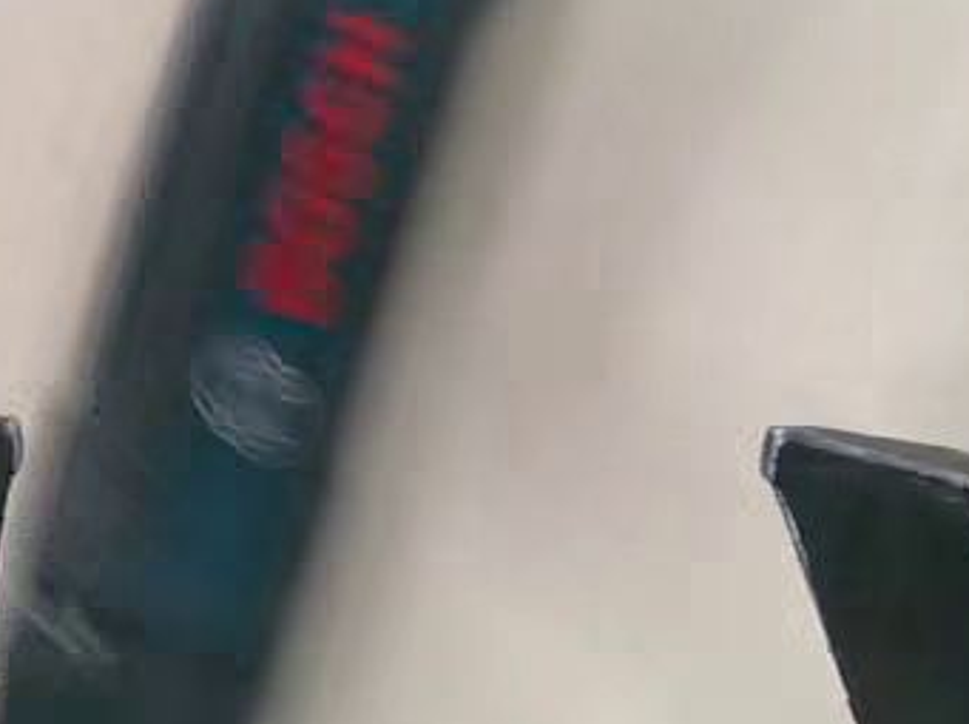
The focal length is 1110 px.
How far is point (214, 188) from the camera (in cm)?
13.6
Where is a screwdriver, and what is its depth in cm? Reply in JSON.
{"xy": [314, 282], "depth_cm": 13.6}
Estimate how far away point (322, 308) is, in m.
0.137
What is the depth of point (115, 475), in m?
0.137
